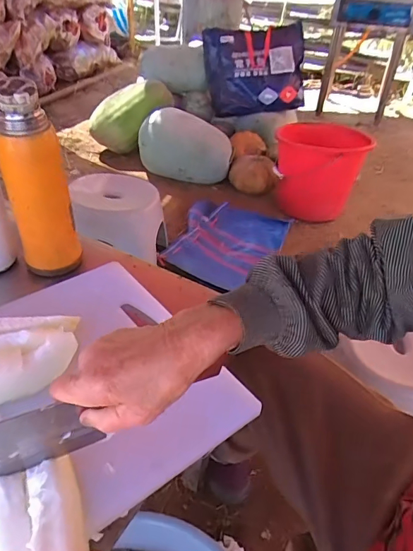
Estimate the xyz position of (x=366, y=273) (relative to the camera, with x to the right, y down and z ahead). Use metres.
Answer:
(0.134, -0.001, 0.360)

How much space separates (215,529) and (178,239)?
99.6cm

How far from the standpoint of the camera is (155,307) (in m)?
0.584

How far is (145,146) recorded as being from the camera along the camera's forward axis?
6.429 feet

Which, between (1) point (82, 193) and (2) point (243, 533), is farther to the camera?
(1) point (82, 193)

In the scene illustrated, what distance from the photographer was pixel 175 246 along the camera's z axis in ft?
5.073

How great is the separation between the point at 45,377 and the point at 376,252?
351mm

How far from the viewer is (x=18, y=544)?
0.305m

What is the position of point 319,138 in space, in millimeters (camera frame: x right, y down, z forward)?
(420, -508, 1610)

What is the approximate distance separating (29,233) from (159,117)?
1459 millimetres

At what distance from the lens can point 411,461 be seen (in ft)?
1.602

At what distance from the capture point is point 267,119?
226.7 centimetres

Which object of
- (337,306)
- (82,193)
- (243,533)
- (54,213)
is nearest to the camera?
(337,306)

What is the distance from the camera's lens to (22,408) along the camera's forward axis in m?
0.448

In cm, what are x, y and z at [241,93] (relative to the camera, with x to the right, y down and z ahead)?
(17.4, -90.0, 214.0)

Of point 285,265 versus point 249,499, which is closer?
point 285,265

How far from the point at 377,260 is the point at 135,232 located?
111.3 centimetres

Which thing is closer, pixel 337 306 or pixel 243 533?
pixel 337 306

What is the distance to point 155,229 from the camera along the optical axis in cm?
140.4

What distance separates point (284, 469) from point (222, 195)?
1.499m

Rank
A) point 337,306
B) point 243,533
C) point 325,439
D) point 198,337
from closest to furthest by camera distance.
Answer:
point 198,337 < point 337,306 < point 325,439 < point 243,533

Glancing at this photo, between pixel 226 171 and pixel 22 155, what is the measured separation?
1.588m

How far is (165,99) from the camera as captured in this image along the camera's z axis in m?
2.268
